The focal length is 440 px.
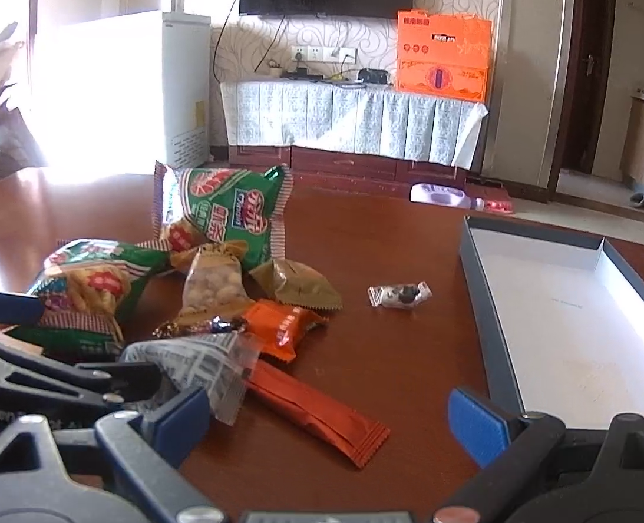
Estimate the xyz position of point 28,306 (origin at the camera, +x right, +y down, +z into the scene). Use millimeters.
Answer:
(-190, 26, 235)

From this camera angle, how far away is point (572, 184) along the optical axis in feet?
8.643

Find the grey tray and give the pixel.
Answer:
[475,271]

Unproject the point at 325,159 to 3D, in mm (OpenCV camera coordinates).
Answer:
(16, -488, 2046)

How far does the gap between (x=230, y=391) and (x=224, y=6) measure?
8.389ft

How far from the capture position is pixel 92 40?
5.794ft

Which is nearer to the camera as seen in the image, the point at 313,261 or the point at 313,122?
the point at 313,261

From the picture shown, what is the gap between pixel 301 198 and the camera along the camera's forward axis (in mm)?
585

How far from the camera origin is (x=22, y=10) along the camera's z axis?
1.698 m

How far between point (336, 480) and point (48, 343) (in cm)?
21.9

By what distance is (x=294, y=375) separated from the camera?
0.919ft

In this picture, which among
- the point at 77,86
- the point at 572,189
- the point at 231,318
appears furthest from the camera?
the point at 572,189

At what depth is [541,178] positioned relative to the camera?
2.183m

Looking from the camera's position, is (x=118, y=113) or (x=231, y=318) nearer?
(x=231, y=318)

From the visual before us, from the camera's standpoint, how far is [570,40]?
1.802 metres

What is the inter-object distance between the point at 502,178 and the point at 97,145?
2193 millimetres

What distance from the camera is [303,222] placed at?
50.8 centimetres

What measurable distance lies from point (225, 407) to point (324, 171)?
6.297 ft

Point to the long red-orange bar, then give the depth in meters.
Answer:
[317,407], 0.243 meters
